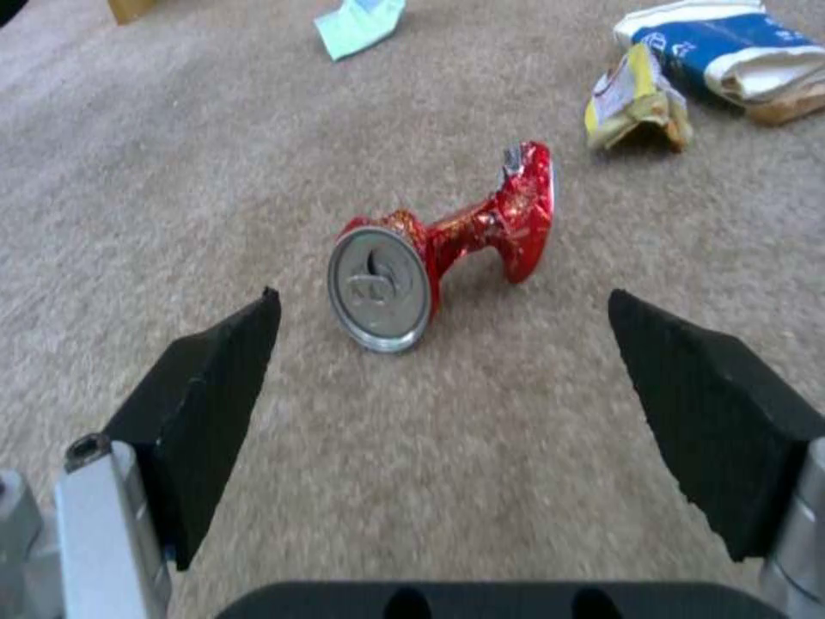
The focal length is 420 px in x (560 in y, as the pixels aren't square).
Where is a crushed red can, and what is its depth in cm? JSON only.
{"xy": [391, 260], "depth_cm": 20.6}
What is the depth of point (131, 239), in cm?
32.7
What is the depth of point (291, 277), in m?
0.27
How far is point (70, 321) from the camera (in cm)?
28.1
